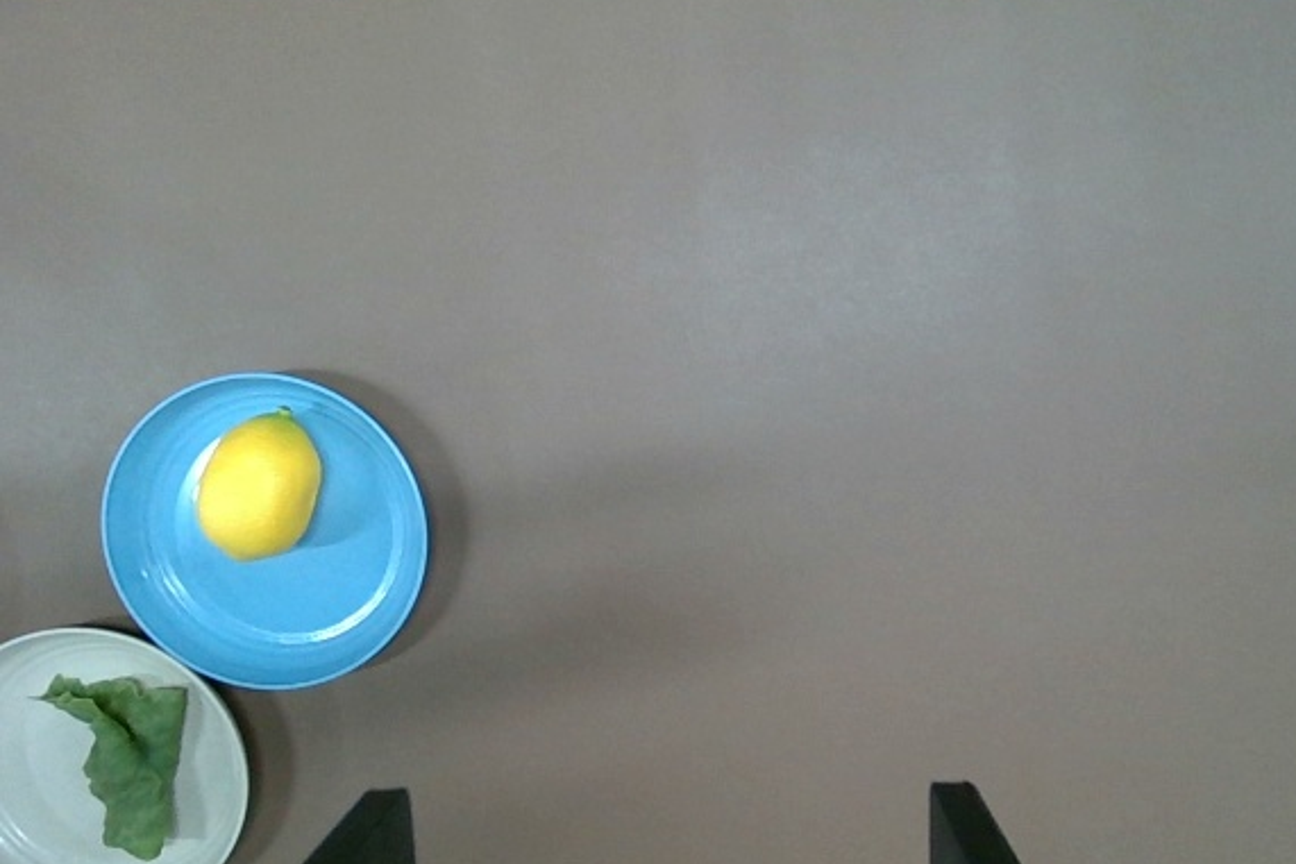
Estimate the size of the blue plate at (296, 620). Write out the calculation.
Actual size ≈ 19.0 cm
Edges: (103, 531), (425, 531)
Size in pixels = 425 - 103 = 322 px
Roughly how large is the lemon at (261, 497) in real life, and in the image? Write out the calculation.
Actual size ≈ 7.5 cm
Edges: (238, 428), (280, 552)
Size in pixels = √((280 - 238)² + (552 - 428)²) = 131 px
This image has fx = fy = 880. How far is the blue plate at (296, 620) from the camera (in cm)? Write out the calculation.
Depth = focal length × actual size / size in pixels = 880 × 19.0 / 322 = 51.9 cm
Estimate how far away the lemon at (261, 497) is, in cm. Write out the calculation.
Depth = focal length × actual size / size in pixels = 880 × 7.5 / 131 = 50.4 cm
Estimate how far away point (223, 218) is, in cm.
52.9
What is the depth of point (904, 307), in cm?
54.2
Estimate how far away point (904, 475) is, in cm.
55.4
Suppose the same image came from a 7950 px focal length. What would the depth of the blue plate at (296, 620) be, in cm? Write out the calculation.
Depth = focal length × actual size / size in pixels = 7950 × 19.0 / 322 = 469.1 cm
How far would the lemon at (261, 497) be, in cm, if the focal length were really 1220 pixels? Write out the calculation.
Depth = focal length × actual size / size in pixels = 1220 × 7.5 / 131 = 69.8 cm
